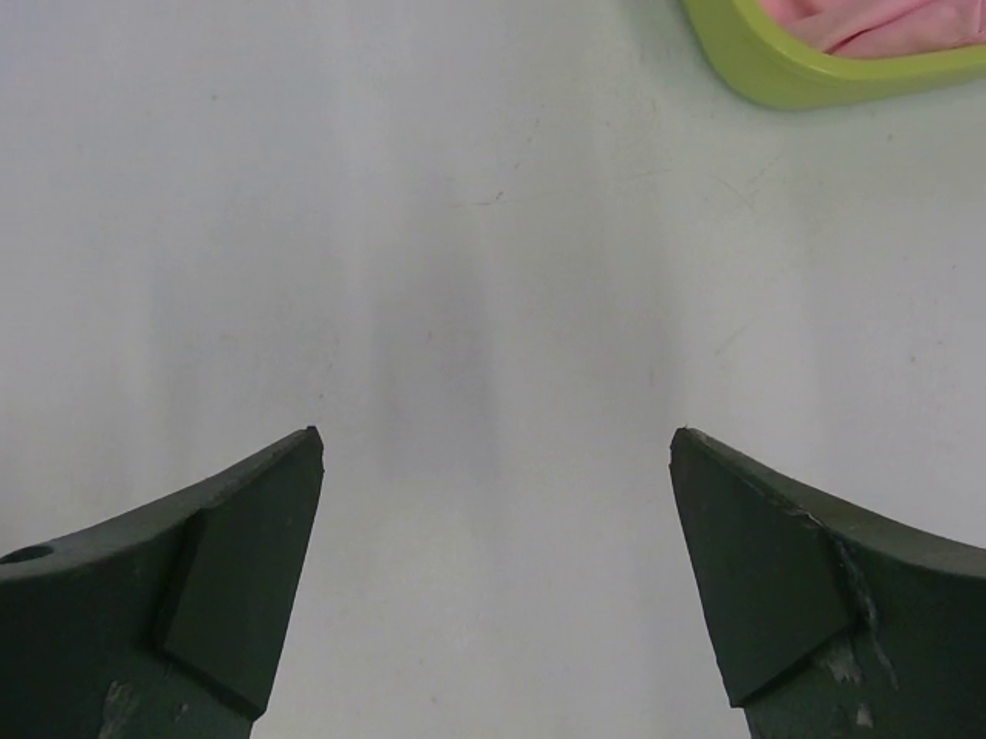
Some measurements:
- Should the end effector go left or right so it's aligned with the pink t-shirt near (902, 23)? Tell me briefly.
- The pink t-shirt near (902, 23) is positioned to the gripper's right.
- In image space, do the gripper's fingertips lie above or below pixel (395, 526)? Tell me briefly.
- In the picture, the gripper's fingertips are above pixel (395, 526).
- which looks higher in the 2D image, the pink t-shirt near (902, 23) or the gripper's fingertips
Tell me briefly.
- In the 2D image, the pink t-shirt near (902, 23) appears higher than the gripper's fingertips.
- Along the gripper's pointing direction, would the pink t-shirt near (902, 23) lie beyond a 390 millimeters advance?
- no
